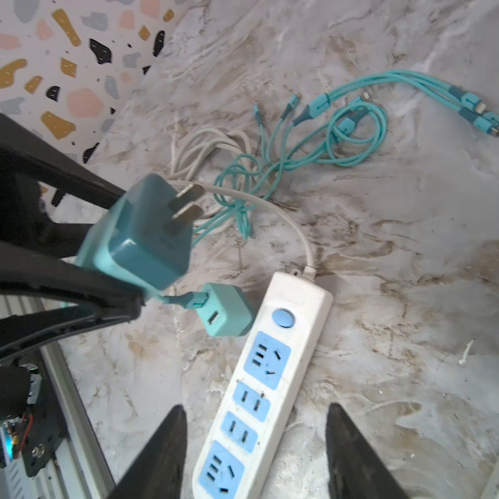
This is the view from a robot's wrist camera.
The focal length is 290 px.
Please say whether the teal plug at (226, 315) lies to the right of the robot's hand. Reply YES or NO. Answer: NO
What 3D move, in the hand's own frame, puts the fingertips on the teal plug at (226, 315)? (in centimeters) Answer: left 2cm, down 5cm and forward 11cm
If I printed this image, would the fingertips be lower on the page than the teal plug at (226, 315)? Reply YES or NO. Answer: YES
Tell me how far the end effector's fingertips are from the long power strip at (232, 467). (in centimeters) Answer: 17cm
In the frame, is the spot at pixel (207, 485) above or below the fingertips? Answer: below
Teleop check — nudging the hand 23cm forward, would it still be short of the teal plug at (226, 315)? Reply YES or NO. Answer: NO
